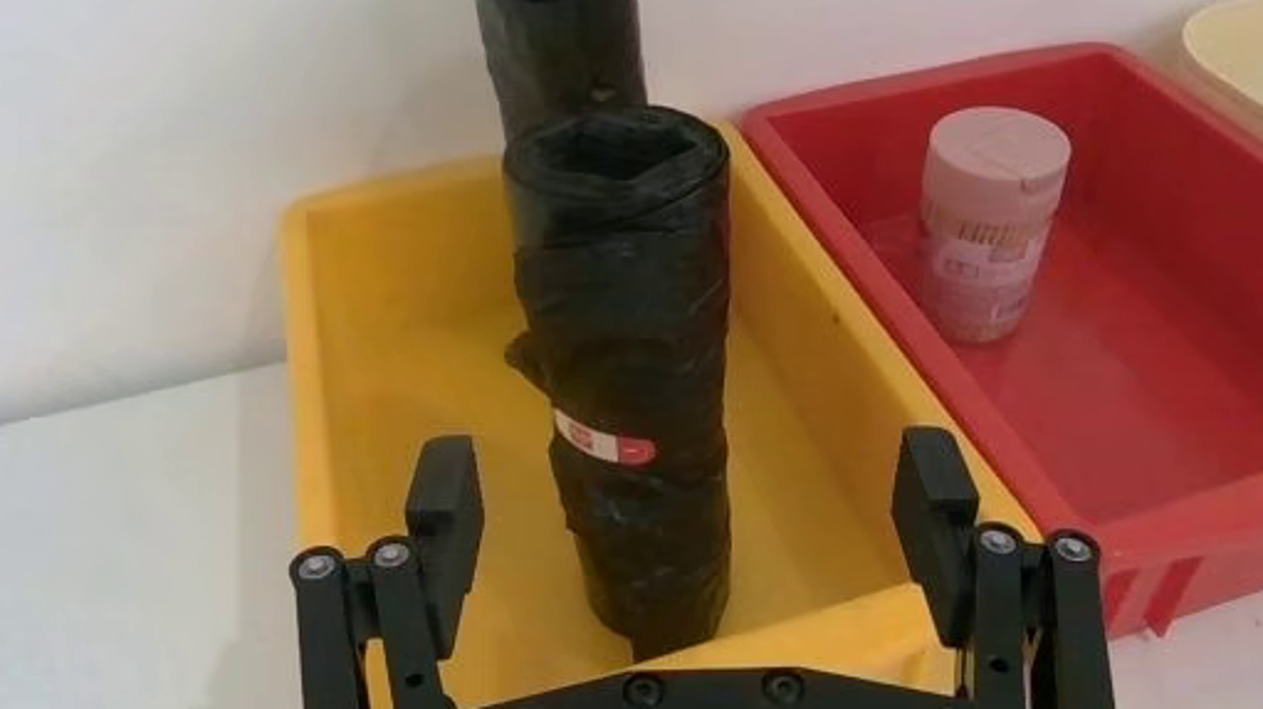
The real-world width of the garbage bag seen at (626, 354) is close to 1.7 in.
The garbage bag seen at (626, 354) has a depth from the camera of 8.6 in.
